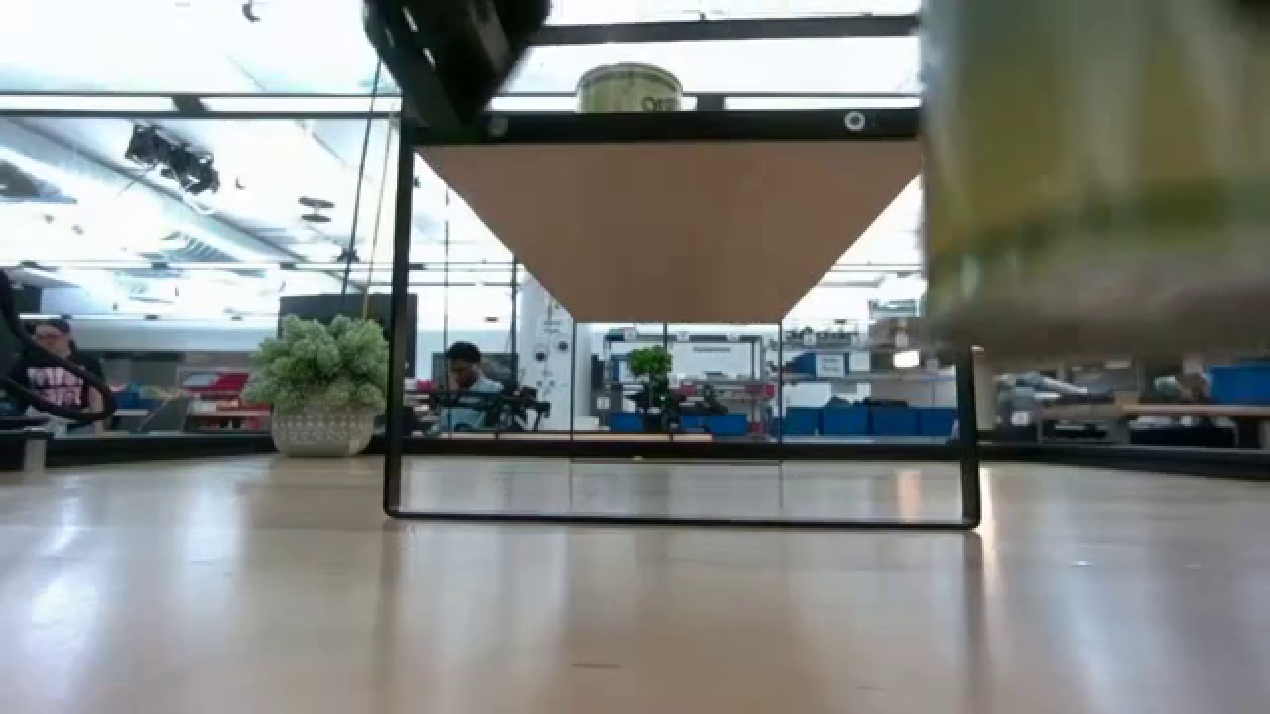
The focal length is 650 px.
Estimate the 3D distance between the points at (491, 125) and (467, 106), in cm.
1.3
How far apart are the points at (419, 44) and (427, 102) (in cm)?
1.7
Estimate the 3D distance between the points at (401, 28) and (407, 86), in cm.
1.5
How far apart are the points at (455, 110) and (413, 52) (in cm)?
1.7
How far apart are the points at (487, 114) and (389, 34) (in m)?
0.035
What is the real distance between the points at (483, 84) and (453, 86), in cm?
2.9
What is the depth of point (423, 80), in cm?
16.4
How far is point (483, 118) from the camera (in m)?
0.180
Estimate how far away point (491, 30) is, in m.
0.191
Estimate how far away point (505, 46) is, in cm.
19.4
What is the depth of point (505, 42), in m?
0.192
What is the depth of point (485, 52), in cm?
18.7
